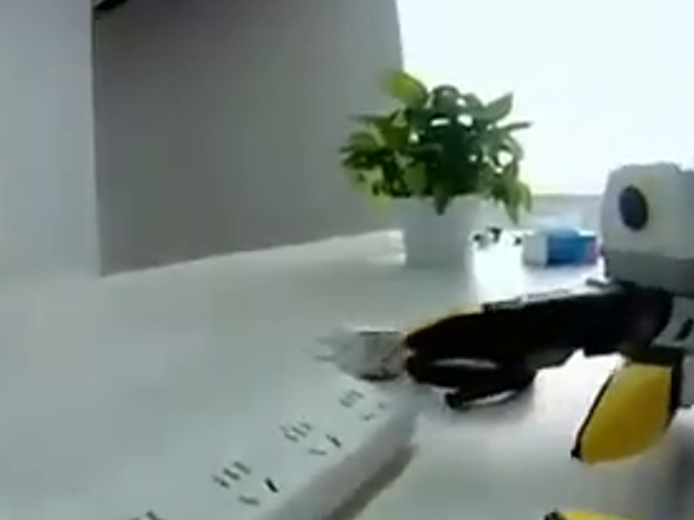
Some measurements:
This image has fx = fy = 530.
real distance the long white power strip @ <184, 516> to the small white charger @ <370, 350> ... 0.23 m
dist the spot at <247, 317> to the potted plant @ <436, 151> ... 0.50 m
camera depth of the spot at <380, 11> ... 2.39 m
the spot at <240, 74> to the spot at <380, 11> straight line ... 0.86 m
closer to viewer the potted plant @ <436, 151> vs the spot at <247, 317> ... the spot at <247, 317>
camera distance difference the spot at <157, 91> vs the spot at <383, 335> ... 2.63 m
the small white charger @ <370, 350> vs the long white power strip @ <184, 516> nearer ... the long white power strip
